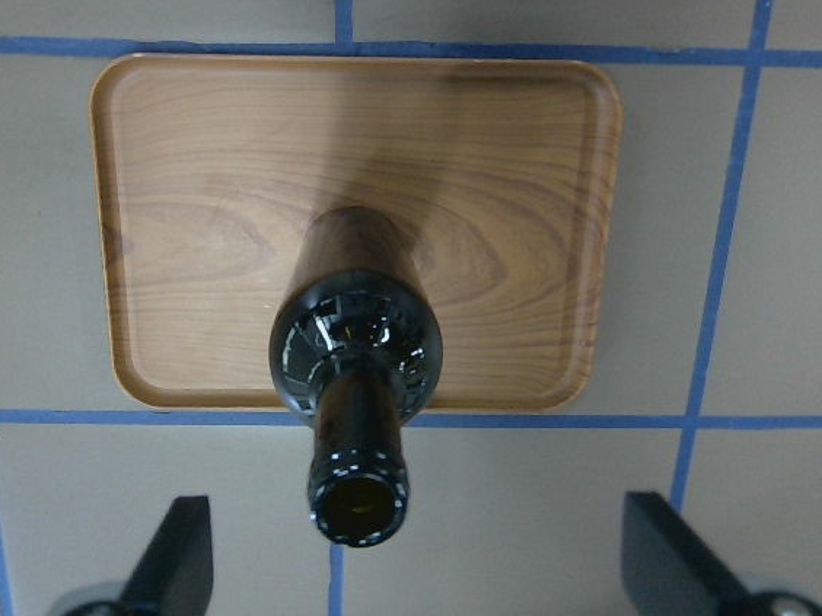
Query: Would you say the wooden tray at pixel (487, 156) is left or right of the gripper?
Result: right
Query: Robot, how far up or down in your own frame do you need to shift to line up with the wooden tray (m)? A rough figure will do. Just the number. Use signs: + is down.
Result: -0.10
Query: Along the tool's pointing axis, how far past the tip is the wooden tray (m)? A rough figure will do. Just the number.
Result: 0.26
